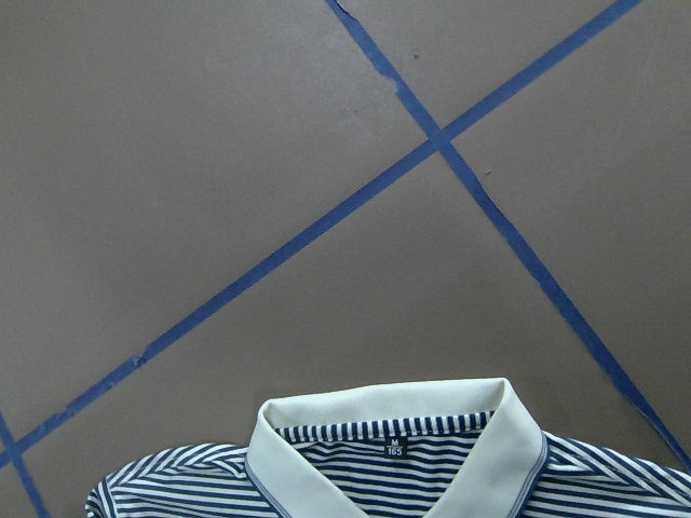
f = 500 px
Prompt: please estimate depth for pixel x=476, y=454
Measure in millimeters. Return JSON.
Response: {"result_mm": 297}

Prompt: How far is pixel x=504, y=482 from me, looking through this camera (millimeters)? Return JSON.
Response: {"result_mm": 295}

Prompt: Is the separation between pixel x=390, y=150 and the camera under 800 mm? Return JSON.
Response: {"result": true}

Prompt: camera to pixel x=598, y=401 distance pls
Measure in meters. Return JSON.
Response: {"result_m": 0.300}

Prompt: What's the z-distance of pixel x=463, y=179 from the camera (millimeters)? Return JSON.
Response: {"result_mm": 327}

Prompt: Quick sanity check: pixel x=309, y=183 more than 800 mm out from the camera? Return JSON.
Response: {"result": false}

